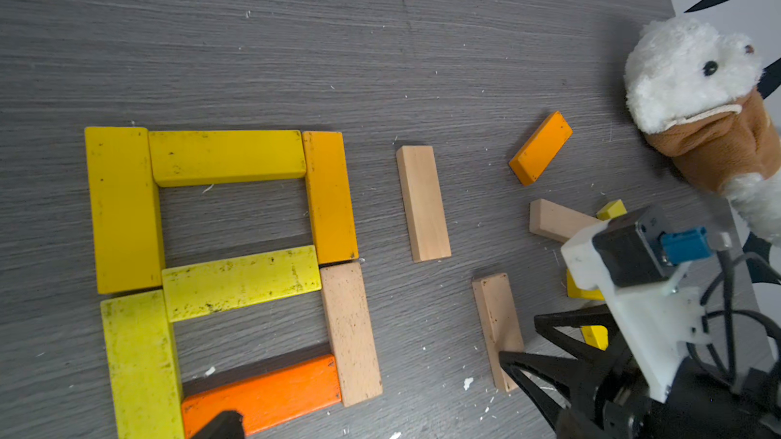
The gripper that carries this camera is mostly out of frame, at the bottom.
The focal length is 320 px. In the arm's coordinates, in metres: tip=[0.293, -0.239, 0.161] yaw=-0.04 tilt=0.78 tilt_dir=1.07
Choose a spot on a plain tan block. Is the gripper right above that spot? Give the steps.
Plain tan block: pixel (426, 220)
Going straight down, the gripper lands at: (311, 372)
Error right in the picture ≈ 0.087 m
Error up in the picture ≈ 0.106 m
Picture right, in the arm's axes = (cos(yaw), sin(yaw)) = (cos(-0.04), sin(-0.04)) = (0.999, -0.040)
Picture up, in the arm's axes = (-sin(yaw), cos(yaw)) = (0.040, 0.999)
Move = error right * picture right + error up * picture up = 0.087 * (0.999, -0.040) + 0.106 * (0.040, 0.999) = (0.091, 0.102) m
New position = tip + move = (0.293, -0.239) + (0.091, 0.102) = (0.384, -0.137) m
Distance to move = sqrt(0.091^2 + 0.102^2) = 0.137 m
Lined up (within 0.02 m)? 0.137 >= 0.02, so no
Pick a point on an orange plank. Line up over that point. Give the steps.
Orange plank: pixel (271, 398)
Going straight down, the gripper lands at: (311, 372)
Error right in the picture ≈ -0.024 m
Error up in the picture ≈ -0.013 m
Picture right, in the arm's axes = (cos(yaw), sin(yaw)) = (cos(-0.04), sin(-0.04)) = (0.999, -0.040)
Picture up, in the arm's axes = (-sin(yaw), cos(yaw)) = (0.040, 0.999)
Move = error right * picture right + error up * picture up = -0.024 * (0.999, -0.040) + (-0.013) * (0.040, 0.999) = (-0.024, -0.012) m
New position = tip + move = (0.293, -0.239) + (-0.024, -0.012) = (0.269, -0.251) m
Distance to move = sqrt((-0.024)^2 + (-0.012)^2) = 0.027 m
Lined up already (within 0.02 m)? 0.027 >= 0.02, so no
